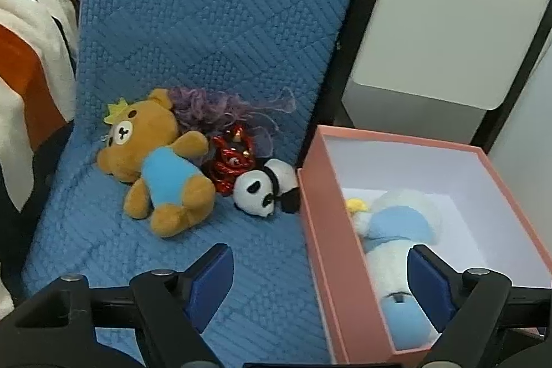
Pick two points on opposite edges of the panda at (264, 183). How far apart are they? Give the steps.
Real span ~ 7.2 cm
Opposite edges: (262, 165), (269, 216)
Span in the image = sqrt((269 - 262)**2 + (216 - 165)**2) = 51 px
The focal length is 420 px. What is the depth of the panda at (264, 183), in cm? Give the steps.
Distance from the camera = focal length * real span / span in the image = 420 * 7.2 / 51 = 59.3 cm
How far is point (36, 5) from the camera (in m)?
0.510
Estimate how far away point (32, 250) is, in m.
0.419
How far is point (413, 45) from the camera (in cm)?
58.2
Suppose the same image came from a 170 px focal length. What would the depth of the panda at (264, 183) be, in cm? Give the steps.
Distance from the camera = focal length * real span / span in the image = 170 * 7.2 / 51 = 24.0 cm
